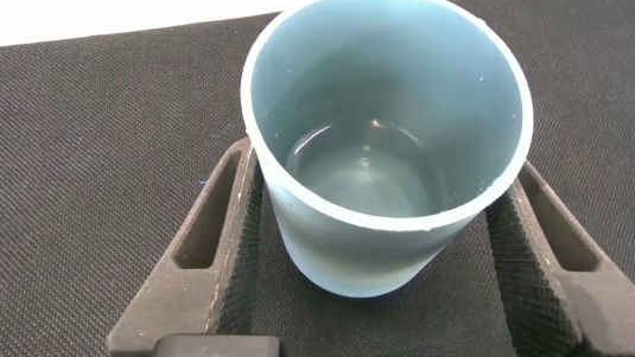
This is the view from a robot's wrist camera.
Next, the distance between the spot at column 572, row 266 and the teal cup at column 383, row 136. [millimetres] 73 millimeters.
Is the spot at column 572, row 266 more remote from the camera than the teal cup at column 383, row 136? No.
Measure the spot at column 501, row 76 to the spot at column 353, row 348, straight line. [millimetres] 120 millimeters.
